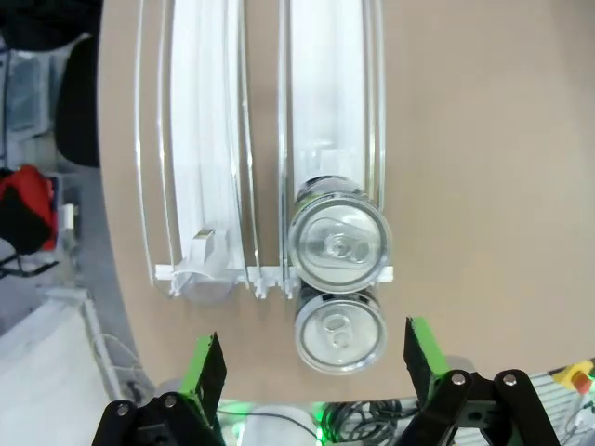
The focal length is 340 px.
Compute the depth of the dispenser located at <329, 92> in camera coordinates. Use mm. No need to be exact.
289 mm
What depth would a depth sensor at the camera report for the surface at <257, 106> (mm)? No need to be exact.
297 mm
Is the surface at <429, 282> less than 240 mm away from where the picture was taken?
no
